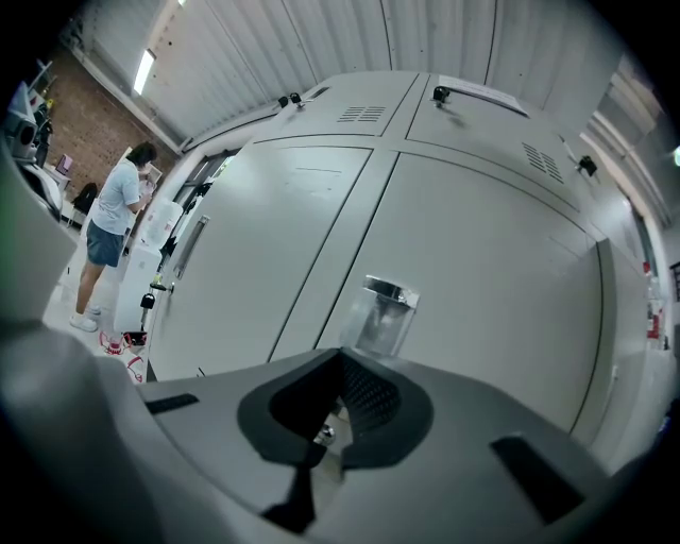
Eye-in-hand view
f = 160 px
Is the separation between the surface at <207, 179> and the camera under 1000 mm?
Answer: No.
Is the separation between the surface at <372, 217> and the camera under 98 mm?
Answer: No.
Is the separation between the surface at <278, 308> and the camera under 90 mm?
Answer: No.
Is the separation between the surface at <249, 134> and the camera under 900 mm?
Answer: No.
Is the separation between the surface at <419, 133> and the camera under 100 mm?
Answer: No.
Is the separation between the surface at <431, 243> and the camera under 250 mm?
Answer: Yes.
